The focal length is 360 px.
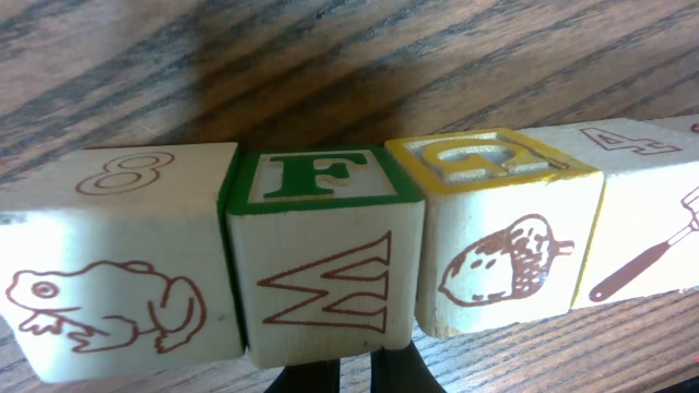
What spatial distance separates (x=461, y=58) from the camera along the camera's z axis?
0.241ft

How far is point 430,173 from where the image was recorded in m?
0.06

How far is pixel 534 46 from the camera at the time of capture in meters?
0.07

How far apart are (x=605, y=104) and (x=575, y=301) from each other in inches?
1.93

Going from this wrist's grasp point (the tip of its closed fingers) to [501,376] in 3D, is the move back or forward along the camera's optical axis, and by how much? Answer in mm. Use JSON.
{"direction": "forward", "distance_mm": 27}

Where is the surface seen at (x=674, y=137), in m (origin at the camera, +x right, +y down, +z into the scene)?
(0.064, -0.012, 0.070)

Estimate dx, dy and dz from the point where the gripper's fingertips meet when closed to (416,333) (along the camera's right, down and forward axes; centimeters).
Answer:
(2.1, 0.7, 1.0)

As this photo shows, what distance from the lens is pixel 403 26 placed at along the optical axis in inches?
2.71

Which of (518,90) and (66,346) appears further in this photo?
(518,90)

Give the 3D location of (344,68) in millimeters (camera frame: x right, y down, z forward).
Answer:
(-1, -26, 70)

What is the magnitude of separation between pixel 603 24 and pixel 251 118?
77 mm

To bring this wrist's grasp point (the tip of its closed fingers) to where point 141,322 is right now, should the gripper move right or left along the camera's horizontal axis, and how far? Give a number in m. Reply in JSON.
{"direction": "left", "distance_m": 0.029}

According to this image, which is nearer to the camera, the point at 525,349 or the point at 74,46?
the point at 74,46

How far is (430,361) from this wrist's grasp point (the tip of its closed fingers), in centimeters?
3.7

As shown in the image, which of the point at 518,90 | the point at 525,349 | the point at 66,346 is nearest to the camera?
the point at 66,346

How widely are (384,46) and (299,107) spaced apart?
0.02 metres

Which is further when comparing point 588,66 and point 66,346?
point 588,66

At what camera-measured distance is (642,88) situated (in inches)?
3.30

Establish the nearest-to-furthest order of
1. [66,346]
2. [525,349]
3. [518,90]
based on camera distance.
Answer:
[66,346] → [518,90] → [525,349]

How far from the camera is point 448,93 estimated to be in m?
0.08

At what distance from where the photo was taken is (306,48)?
6.8 cm

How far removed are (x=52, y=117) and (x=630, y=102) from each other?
0.12 metres

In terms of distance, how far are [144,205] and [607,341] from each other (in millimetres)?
150

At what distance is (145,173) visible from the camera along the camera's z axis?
2.20 inches

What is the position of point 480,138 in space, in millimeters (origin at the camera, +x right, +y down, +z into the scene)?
(28, -13, 77)

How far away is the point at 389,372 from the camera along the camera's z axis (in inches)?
2.40
